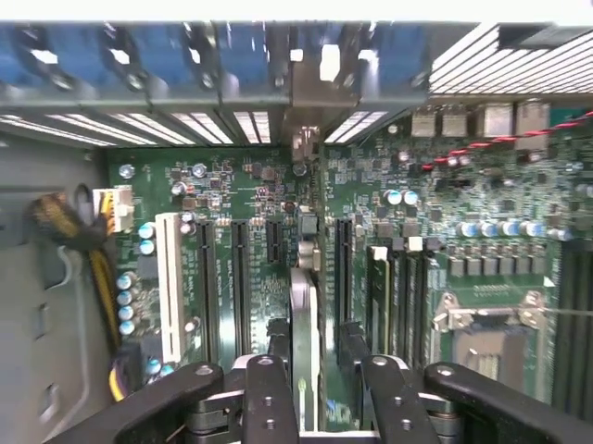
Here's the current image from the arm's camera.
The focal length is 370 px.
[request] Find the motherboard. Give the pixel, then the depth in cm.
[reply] column 231, row 184, 21.6 cm
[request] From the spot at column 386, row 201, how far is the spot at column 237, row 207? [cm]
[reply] approximately 9.0 cm
